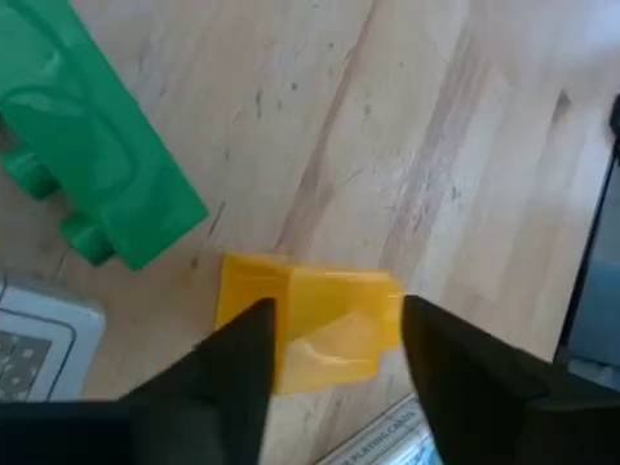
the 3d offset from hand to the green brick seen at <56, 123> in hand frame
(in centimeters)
4.9 to the left / 5.0 up / 2.7 back
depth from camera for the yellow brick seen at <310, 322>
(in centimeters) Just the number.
10.1
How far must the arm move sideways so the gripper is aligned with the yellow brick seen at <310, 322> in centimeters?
0.7 to the left
